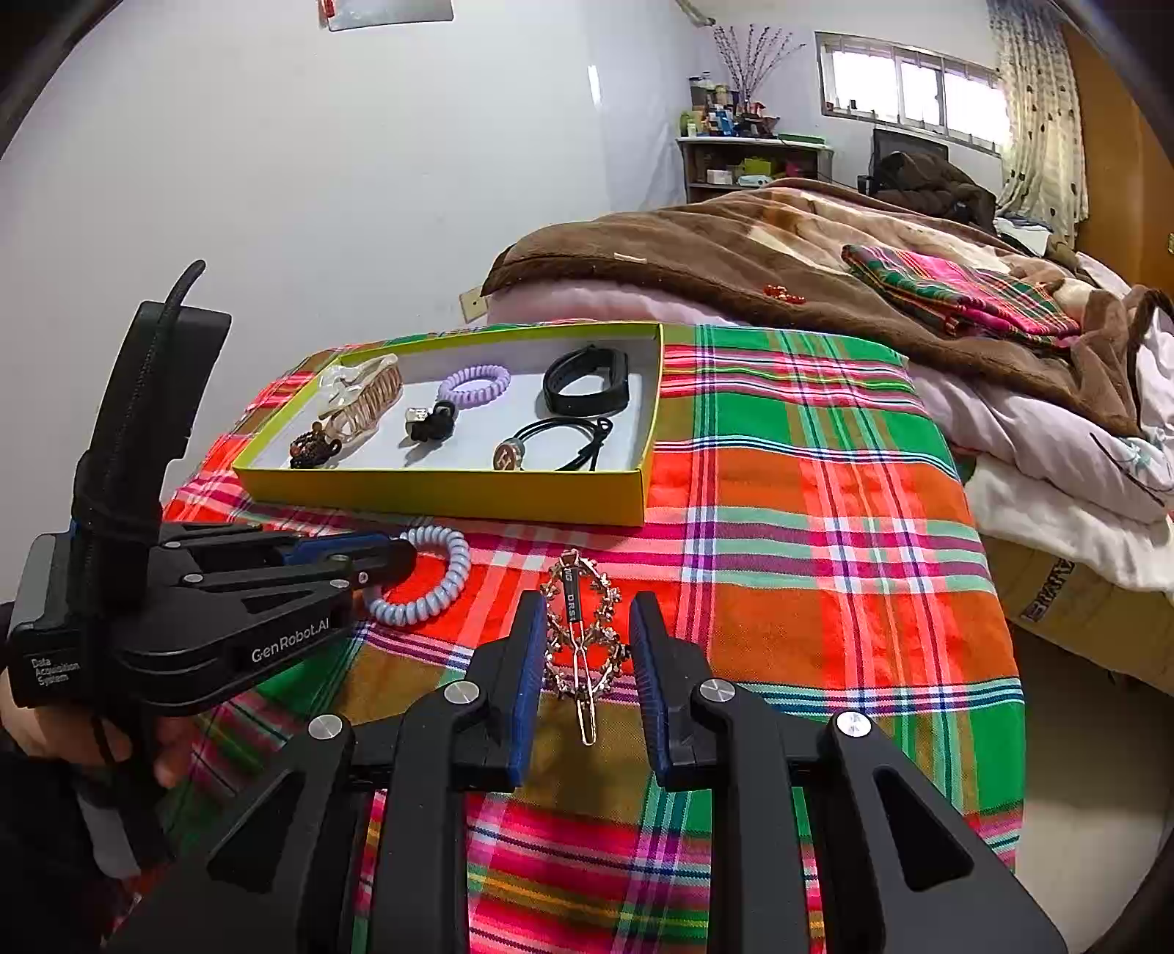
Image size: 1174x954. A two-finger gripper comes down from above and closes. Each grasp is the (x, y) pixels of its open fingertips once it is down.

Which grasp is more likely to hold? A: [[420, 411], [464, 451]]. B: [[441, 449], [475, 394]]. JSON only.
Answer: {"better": "A", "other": "blocked"}

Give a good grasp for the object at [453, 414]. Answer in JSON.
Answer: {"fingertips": [[386, 462], [487, 401]]}

